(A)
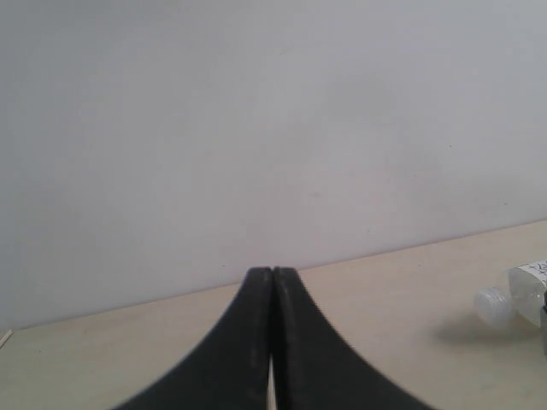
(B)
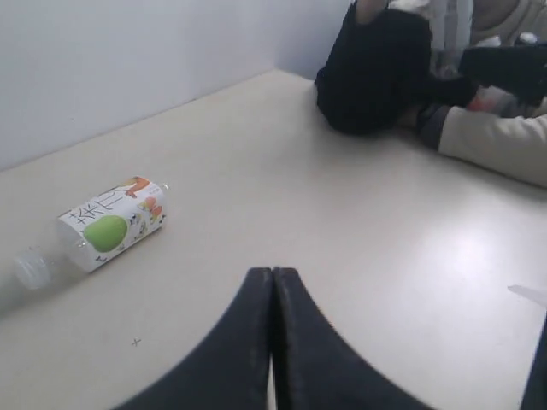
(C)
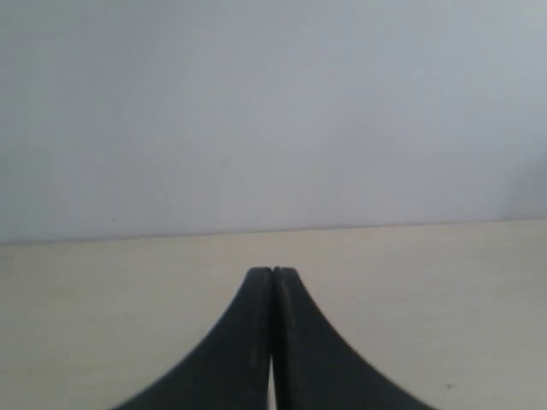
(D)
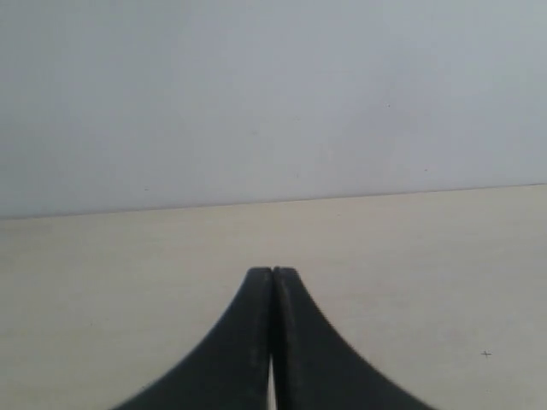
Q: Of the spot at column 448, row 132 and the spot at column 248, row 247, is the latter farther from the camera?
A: no
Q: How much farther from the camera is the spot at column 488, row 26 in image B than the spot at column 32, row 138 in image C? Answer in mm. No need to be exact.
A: 183mm
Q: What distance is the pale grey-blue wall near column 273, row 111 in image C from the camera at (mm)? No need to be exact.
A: 670mm
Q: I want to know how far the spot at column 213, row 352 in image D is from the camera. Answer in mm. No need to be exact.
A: 74mm
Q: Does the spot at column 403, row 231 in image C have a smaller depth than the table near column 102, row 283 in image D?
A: no
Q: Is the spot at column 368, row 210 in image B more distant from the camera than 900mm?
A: no
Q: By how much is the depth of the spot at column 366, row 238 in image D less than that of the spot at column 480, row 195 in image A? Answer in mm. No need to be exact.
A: 116mm
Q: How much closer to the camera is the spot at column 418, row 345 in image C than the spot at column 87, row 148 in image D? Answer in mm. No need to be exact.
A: 150mm
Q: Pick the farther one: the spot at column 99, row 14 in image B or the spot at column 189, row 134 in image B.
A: the spot at column 189, row 134 in image B
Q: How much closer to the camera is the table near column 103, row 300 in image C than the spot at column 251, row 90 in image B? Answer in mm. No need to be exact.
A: 435mm
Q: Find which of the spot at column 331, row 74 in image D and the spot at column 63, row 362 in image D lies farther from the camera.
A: the spot at column 331, row 74 in image D
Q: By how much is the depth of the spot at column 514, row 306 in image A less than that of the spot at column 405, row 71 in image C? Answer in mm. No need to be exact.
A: 215mm
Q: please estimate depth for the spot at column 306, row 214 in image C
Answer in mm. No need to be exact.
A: 762mm
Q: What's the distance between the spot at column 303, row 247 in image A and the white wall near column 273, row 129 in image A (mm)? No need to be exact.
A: 207mm
